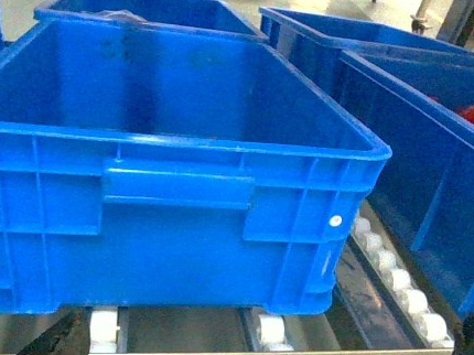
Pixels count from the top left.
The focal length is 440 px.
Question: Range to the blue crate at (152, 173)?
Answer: 0.289 m

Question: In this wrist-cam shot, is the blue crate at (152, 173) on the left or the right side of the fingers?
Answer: left

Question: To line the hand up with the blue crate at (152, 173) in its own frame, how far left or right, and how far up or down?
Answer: 0.052 m left, 0.044 m down

